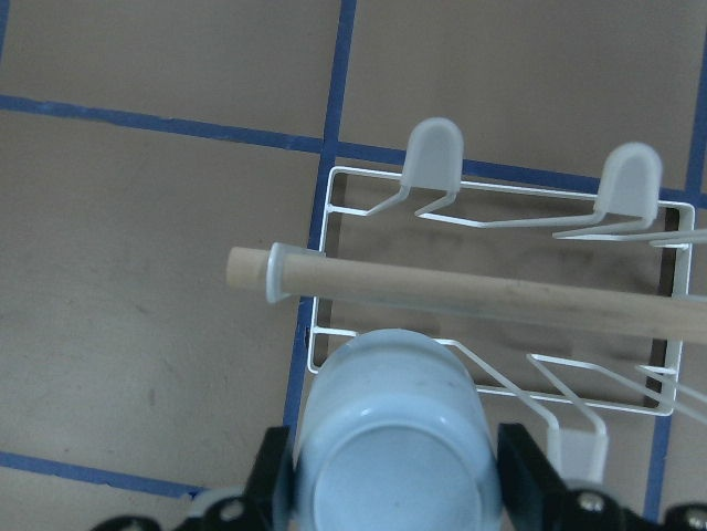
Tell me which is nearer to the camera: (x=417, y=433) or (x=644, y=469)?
(x=417, y=433)

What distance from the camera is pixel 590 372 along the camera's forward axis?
325 millimetres

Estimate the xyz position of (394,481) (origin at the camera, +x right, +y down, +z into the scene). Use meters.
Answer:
(0.010, 0.056, 0.134)

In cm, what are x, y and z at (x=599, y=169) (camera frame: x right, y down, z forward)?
(15.5, -6.1, 32.6)

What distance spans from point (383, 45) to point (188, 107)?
0.134 meters

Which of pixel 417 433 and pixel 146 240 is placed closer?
pixel 417 433

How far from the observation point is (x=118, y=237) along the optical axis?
1.116 ft

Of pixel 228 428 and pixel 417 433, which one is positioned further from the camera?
pixel 228 428

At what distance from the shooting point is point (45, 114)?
34.3 centimetres

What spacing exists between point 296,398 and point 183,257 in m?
0.119

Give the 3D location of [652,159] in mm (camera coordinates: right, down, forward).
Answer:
(98, -35, 170)

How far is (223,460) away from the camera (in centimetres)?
33.6

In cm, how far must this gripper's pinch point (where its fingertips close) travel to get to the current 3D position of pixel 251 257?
7.5

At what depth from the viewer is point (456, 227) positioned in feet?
1.081

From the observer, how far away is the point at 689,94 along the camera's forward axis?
324 mm

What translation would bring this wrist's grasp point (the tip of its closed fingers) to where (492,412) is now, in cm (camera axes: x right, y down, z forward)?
(7.5, 3.6, 16.8)

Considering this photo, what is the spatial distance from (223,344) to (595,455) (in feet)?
0.765

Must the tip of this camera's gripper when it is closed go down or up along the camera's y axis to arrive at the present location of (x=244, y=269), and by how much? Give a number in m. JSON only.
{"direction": "up", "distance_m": 0.056}

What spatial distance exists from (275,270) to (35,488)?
30.1cm

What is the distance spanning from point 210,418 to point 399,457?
0.771ft

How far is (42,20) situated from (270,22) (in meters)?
0.155

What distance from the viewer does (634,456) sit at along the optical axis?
324 mm

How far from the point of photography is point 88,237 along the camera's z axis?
341 millimetres

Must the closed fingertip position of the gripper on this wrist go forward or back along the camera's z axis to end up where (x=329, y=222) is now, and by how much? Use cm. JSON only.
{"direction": "forward", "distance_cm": 17.2}

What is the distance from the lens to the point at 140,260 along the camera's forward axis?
340 millimetres
